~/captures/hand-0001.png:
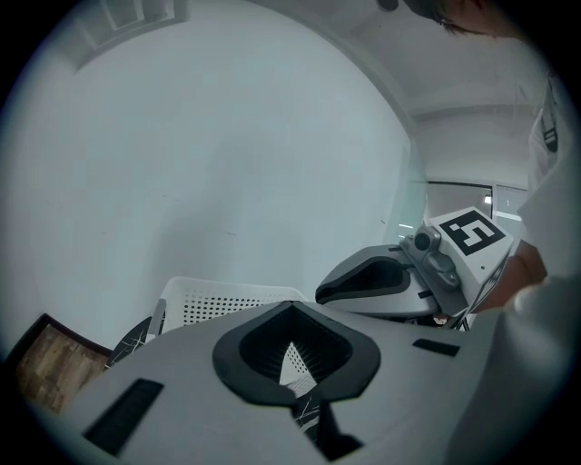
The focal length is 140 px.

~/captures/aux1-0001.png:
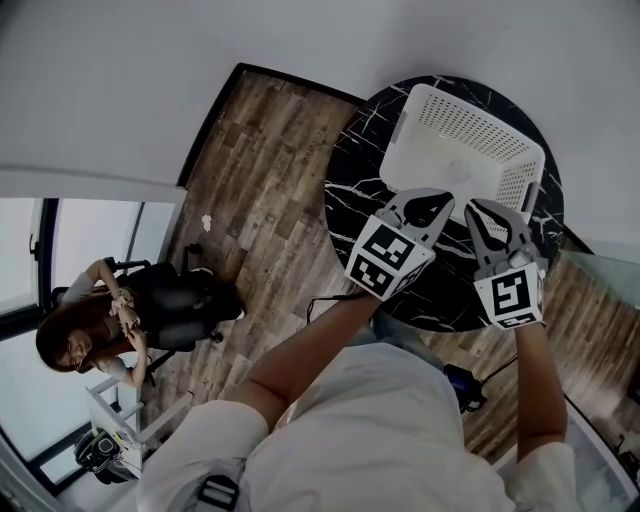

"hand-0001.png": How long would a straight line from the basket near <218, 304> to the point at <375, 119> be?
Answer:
~143.4cm
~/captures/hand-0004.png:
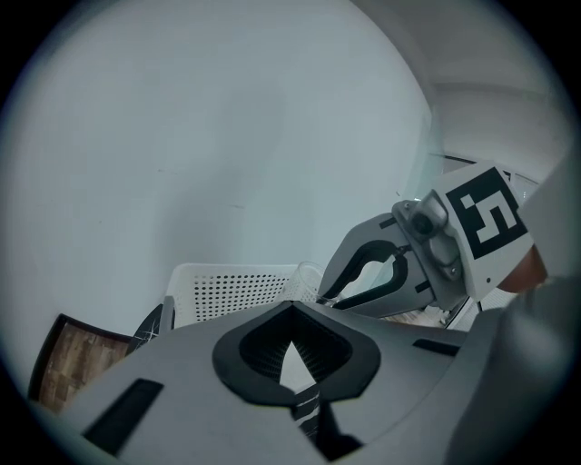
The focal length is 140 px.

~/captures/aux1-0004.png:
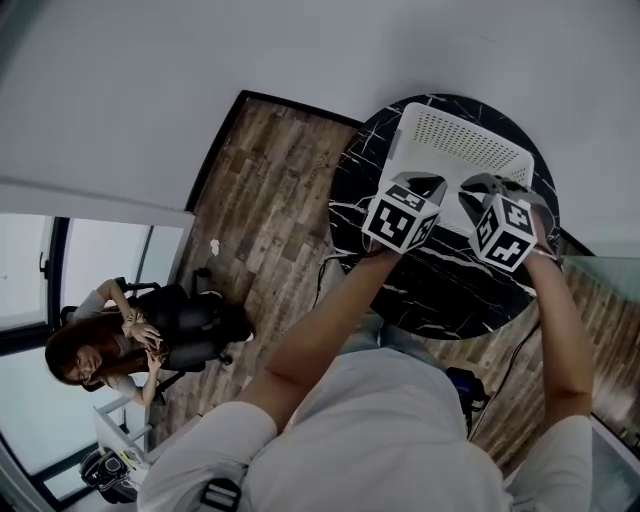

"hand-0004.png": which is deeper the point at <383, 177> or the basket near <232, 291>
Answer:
The point at <383, 177>
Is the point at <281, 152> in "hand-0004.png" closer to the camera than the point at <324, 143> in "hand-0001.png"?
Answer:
Yes
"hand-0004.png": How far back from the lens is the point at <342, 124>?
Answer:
~50.0cm
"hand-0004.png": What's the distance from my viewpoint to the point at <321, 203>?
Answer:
~63.0cm
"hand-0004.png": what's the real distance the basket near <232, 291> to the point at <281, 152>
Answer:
~48.3cm
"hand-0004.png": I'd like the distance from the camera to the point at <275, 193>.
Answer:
~52.1cm
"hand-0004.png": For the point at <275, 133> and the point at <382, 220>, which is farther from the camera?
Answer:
The point at <275, 133>
